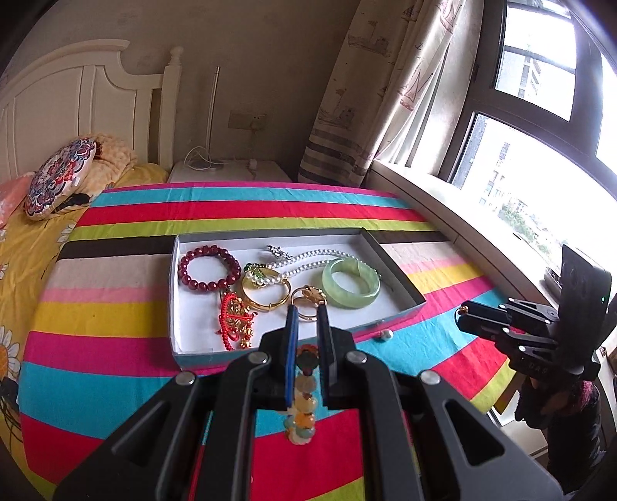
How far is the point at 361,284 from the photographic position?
32.3 cm

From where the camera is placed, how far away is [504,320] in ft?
0.552

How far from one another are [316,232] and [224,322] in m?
0.210

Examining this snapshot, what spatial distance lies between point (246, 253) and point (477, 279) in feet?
1.554

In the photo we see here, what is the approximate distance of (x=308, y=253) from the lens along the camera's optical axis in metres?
0.343

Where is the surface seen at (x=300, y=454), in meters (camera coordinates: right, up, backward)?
(-0.006, -0.164, -0.143)

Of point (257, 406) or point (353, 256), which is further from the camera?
point (353, 256)

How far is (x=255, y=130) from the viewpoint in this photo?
1.031m

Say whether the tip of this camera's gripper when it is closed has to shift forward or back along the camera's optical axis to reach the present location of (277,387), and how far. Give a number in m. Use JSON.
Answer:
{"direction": "back", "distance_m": 0.059}

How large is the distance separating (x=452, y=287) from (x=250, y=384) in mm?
421

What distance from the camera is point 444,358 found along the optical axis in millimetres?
247

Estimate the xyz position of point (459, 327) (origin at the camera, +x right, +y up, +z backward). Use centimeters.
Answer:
(14.3, -6.9, -18.3)

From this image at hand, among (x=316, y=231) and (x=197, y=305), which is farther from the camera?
(x=316, y=231)

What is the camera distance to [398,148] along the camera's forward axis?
0.793 meters

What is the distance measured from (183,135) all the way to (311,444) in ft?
3.880

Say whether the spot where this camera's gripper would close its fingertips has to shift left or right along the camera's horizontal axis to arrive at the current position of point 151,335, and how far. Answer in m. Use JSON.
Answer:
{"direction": "left", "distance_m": 0.157}

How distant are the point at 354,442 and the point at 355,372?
0.152 meters

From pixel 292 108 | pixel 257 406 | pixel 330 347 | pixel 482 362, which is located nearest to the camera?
pixel 257 406

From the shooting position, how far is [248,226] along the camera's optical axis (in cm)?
38.1

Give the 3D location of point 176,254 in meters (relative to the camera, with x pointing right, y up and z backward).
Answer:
(-0.158, -0.001, -0.256)

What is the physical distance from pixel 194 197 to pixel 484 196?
1.085 metres

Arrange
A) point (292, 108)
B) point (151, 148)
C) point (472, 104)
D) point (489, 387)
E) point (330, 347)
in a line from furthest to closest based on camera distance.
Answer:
point (292, 108) > point (151, 148) > point (472, 104) > point (489, 387) > point (330, 347)

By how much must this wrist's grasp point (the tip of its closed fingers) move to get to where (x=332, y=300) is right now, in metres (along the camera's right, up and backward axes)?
(0.032, -0.023, -0.159)

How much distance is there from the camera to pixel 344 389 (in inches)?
2.76

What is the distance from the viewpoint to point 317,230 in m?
0.361

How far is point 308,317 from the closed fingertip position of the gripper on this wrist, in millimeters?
131

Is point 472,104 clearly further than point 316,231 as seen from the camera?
Yes
